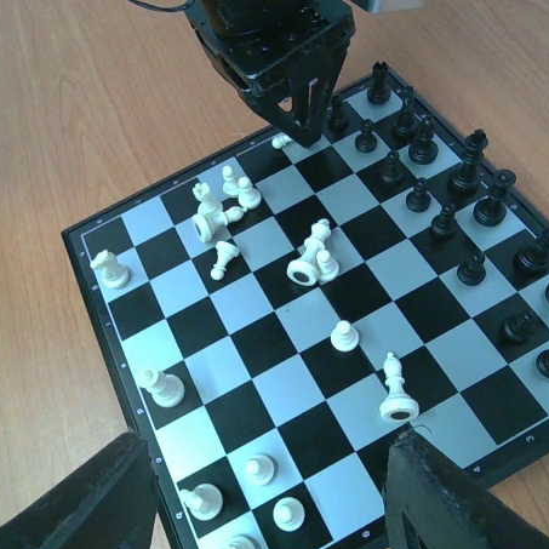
how far in front of the tool tip is the cream-white pawn at (115, 273), along the approach
A: 4.7 inches B: 8.4 inches C: 2.6 inches
B
Before grasping the board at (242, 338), does the gripper need to go left?
A: No B: Yes
B
How far does the hand need to go straight ahead to be even with the board?
A: 2.4 inches B: 7.0 inches C: 4.1 inches
B
